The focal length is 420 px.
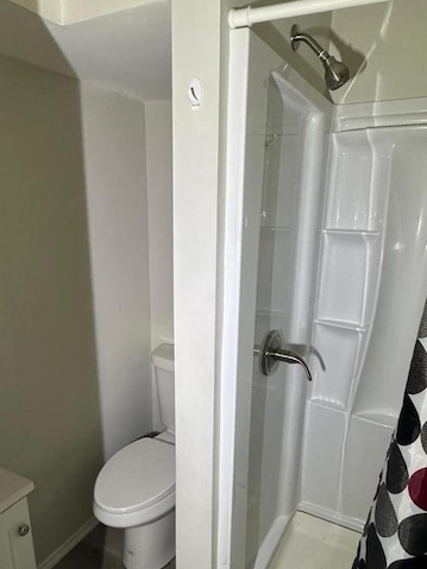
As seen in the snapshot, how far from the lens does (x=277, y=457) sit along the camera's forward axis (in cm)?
176

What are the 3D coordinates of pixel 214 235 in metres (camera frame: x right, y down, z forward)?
(0.00, -0.11, 1.02)

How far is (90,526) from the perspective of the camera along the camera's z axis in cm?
196

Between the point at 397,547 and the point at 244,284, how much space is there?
0.72 m

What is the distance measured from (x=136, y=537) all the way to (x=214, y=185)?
4.90ft

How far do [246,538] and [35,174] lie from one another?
5.03 ft

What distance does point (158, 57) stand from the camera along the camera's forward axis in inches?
56.1

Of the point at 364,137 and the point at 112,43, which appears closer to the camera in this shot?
the point at 112,43

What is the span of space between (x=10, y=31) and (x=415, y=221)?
4.81 feet

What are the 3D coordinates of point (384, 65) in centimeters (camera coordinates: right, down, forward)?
(61, -77, 161)

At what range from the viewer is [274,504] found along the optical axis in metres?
1.79

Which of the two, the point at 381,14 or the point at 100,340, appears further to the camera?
the point at 100,340

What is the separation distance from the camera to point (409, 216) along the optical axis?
1655 mm

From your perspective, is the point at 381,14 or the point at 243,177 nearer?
the point at 243,177

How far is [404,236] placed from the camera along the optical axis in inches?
65.8

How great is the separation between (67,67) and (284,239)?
3.21 ft

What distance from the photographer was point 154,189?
6.94 ft

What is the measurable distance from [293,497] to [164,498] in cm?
68

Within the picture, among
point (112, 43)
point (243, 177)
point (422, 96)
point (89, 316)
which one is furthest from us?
point (89, 316)

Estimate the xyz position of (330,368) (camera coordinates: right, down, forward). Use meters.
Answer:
(0.52, 0.39, 1.89)

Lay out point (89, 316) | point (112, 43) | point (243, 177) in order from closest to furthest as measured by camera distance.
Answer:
point (243, 177)
point (112, 43)
point (89, 316)

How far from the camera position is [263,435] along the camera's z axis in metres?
1.54

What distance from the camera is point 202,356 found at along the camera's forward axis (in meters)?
1.09
